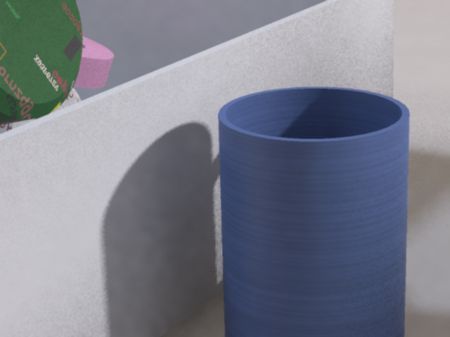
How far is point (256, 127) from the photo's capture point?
1.746 feet

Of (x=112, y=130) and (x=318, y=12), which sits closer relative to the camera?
(x=112, y=130)

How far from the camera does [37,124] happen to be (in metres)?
0.448

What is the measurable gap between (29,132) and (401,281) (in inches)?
6.72

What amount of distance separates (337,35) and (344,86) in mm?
32

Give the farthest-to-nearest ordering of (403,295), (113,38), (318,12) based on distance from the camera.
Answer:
(113,38)
(318,12)
(403,295)

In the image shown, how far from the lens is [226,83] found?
22.10 inches

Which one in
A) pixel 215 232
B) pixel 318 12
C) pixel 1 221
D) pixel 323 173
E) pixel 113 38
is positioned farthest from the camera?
pixel 113 38

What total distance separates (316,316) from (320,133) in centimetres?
9.3

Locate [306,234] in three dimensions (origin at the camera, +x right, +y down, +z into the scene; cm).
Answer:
(3.2, 2.6, 47.6)

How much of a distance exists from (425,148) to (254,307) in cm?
31.9

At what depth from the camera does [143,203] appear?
516mm

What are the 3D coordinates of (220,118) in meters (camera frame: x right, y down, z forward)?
(-0.002, -0.021, 0.496)

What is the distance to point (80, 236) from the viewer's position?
1.578 ft

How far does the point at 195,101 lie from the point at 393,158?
104 millimetres

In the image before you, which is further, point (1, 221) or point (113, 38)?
point (113, 38)

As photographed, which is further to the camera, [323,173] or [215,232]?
[215,232]

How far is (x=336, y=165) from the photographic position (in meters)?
0.467

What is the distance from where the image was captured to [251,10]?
0.763m

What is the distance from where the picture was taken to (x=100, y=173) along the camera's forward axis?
48.6 centimetres

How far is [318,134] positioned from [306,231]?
78mm

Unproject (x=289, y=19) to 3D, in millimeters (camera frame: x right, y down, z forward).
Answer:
(32, -75, 608)

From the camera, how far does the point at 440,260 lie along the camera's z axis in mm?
615
